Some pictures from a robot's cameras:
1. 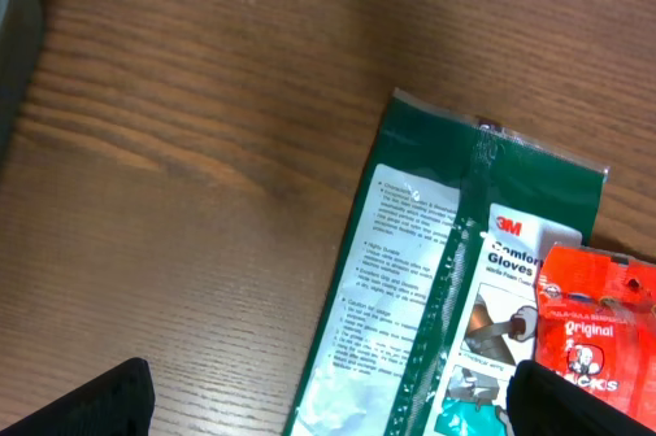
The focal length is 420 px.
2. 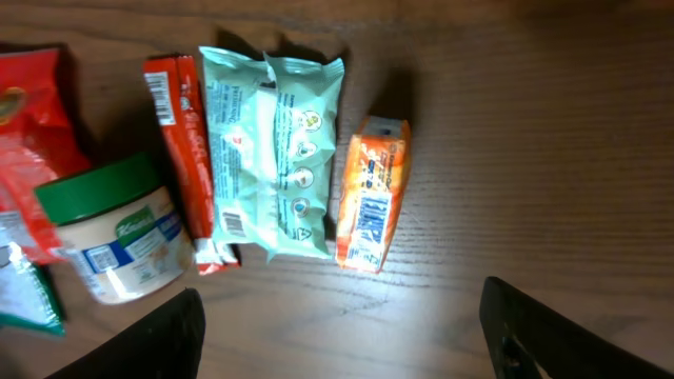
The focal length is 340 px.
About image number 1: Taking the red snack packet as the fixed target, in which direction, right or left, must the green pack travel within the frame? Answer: right
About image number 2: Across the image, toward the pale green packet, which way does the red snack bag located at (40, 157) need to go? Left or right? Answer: right
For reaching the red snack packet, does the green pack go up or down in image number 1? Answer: down
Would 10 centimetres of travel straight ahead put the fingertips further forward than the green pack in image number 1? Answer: nope
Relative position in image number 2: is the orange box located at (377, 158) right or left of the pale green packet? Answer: right
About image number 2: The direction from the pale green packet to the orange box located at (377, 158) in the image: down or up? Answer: down
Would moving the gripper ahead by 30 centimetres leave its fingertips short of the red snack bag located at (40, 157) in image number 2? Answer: nope
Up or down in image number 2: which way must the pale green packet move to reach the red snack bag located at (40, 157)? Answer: down
